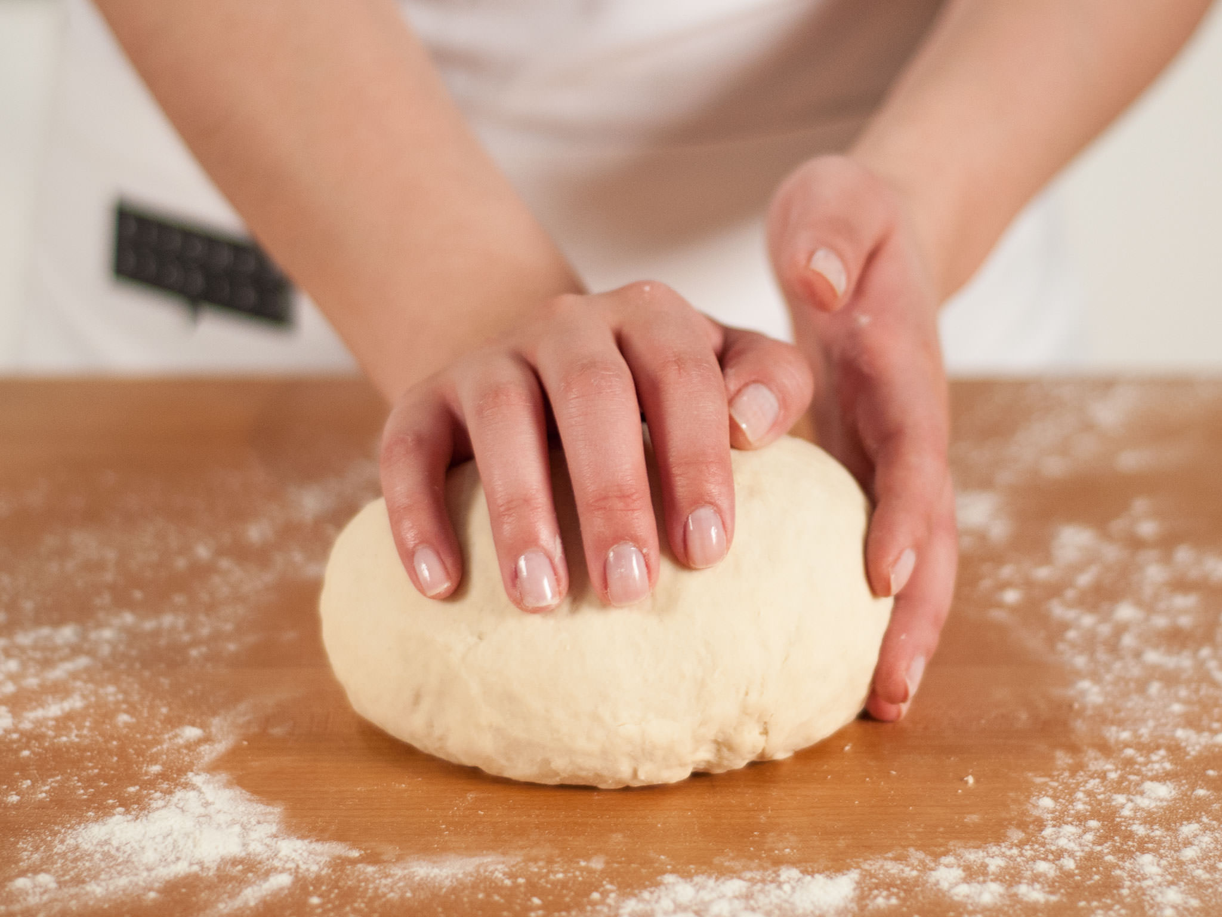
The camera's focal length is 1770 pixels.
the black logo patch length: 8.8 centimetres
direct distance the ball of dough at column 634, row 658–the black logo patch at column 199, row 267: 40.0 centimetres
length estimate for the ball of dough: 16.0 centimetres
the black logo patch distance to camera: 81.9 centimetres
